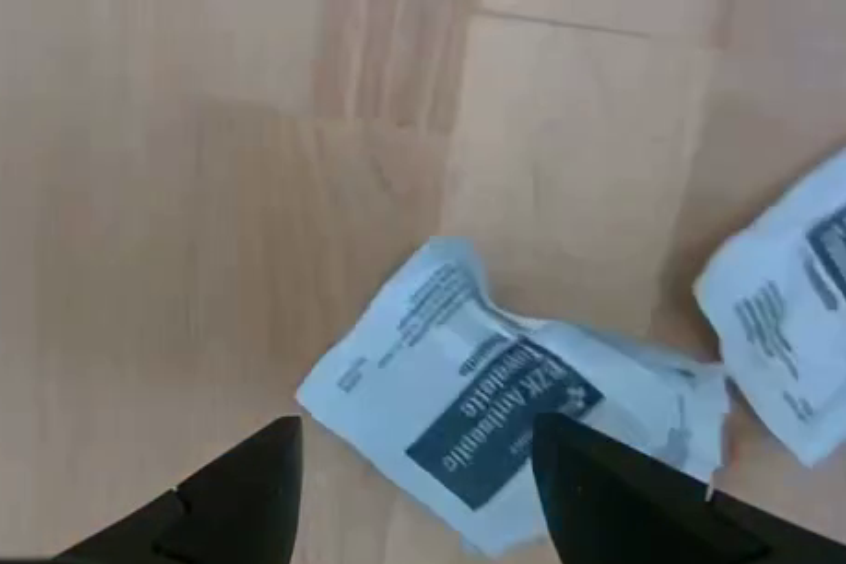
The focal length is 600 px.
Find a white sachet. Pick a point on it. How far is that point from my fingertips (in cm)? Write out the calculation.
Where the fingertips would meet: at (415, 435), depth ~ 10.9 cm
White sachet: at (432, 387), depth ~ 11.1 cm
Ahead = object depth - fingertip depth = 11.1 - 10.9 = 0.2 cm
Right of the fingertips ~ 0.3 cm
Down from the fingertips ~ -0.9 cm
Straight-line distance = sqrt(ahead**2 + right**2 + down**2) = sqrt(0.2**2 + 0.3**2 + (-0.9)**2) = 1.0 cm
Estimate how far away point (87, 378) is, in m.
0.117
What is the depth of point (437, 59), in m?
0.103
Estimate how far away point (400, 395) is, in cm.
11.2
